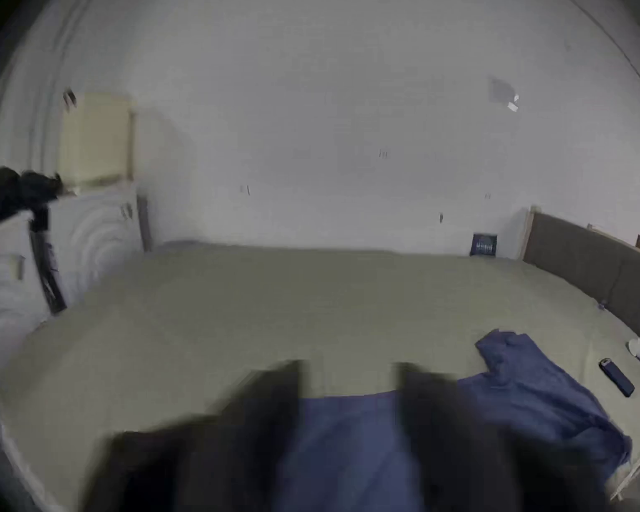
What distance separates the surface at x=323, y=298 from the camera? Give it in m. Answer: 0.644
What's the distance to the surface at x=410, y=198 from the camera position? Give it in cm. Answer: 107.1
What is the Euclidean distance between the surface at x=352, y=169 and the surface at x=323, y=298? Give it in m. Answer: 0.669
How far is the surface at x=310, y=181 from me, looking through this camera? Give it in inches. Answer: 42.1
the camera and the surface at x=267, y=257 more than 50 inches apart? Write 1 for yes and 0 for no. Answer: 0
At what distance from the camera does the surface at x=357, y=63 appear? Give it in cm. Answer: 87.2
